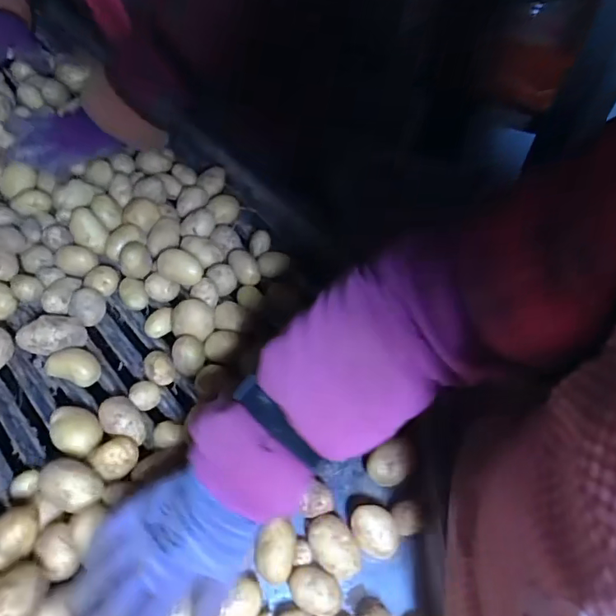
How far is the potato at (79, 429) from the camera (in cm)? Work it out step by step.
Endpoints: (49, 432), (103, 432)
Physical span ≈ 5.1 cm
Apparent span = 103 - 49 = 54 px
Focal length ≈ 510 px
Distance from the camera = focal length × physical span / apparent span = 510 × 5.1 / 54 = 48.2 cm
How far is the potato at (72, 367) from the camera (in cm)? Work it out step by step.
Endpoints: (48, 356), (101, 375)
Physical span ≈ 5.7 cm
Apparent span = √((101 - 48)² + (375 - 356)²) = 56 px
Distance from the camera = focal length × physical span / apparent span = 510 × 5.7 / 56 = 51.9 cm
